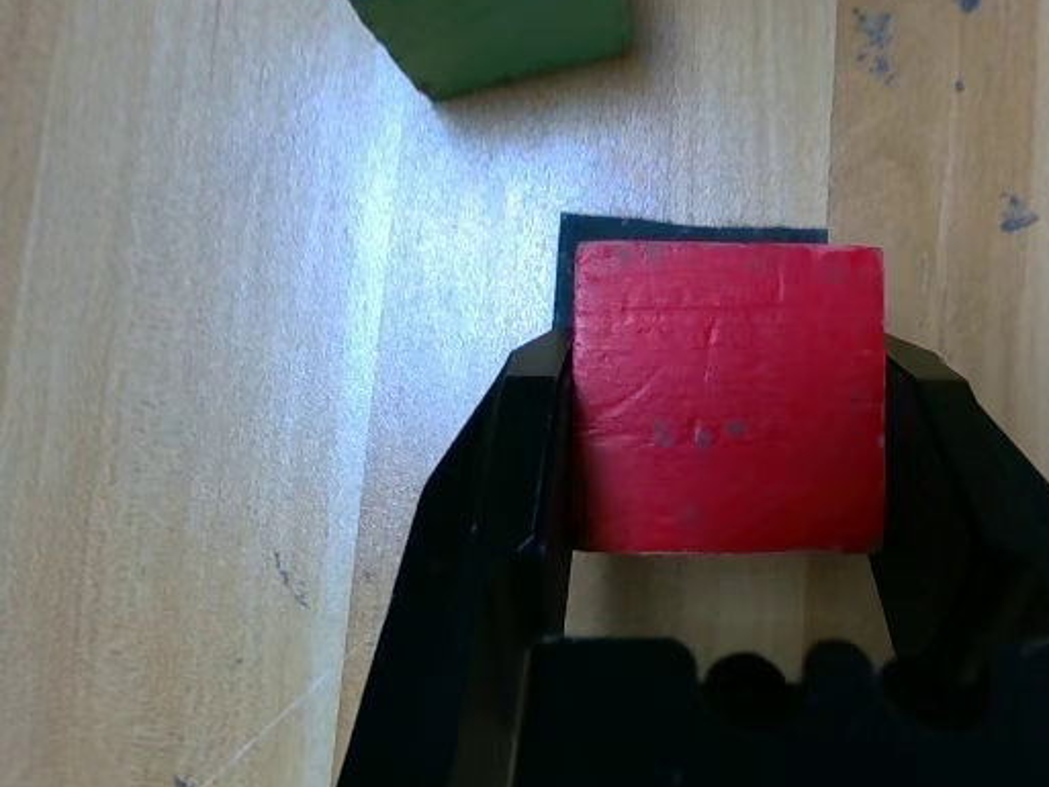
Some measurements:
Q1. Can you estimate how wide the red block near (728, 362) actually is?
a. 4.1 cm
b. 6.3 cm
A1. a

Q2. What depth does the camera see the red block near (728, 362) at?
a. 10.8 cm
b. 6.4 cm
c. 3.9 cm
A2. a

